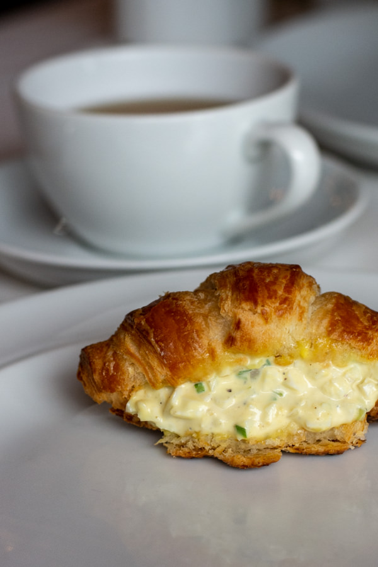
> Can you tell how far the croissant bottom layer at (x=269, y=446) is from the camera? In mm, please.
Approximately 322 millimetres.
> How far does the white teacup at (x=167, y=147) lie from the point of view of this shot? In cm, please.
Roughly 40.1 centimetres.
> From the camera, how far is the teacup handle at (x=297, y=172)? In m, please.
It's about 0.413 metres away.
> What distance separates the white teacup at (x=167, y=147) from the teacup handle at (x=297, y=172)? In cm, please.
Estimated: 5.1 centimetres.
